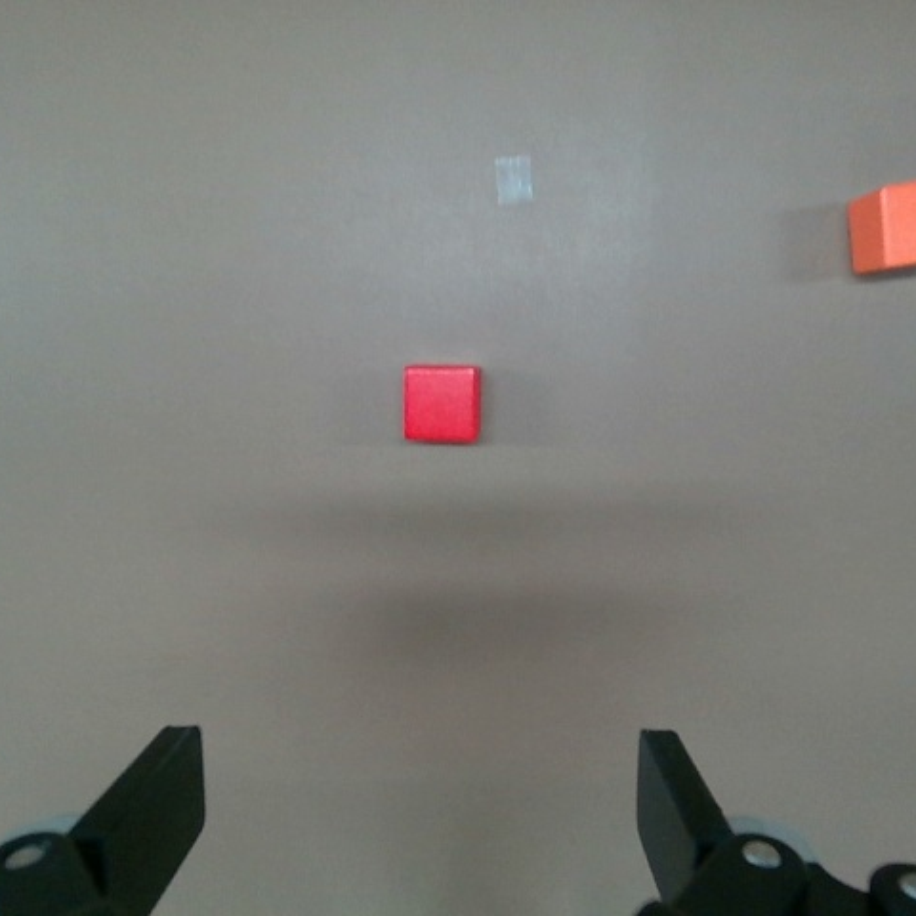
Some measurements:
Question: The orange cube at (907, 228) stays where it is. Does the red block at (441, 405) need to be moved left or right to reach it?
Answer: right

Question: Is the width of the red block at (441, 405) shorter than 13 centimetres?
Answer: yes

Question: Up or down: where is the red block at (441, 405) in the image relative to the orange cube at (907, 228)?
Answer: down

